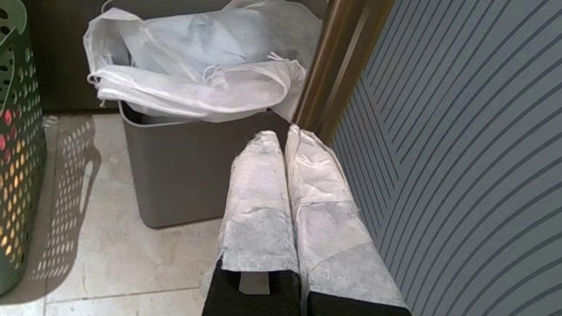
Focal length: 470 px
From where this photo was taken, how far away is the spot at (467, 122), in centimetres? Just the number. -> 32.7
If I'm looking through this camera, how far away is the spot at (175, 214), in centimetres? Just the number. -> 77.6
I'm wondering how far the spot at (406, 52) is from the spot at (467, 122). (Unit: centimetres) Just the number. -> 9.1
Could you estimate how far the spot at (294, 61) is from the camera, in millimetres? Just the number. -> 598
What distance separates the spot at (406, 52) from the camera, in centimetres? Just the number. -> 38.9
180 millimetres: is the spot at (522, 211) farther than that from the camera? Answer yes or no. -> yes
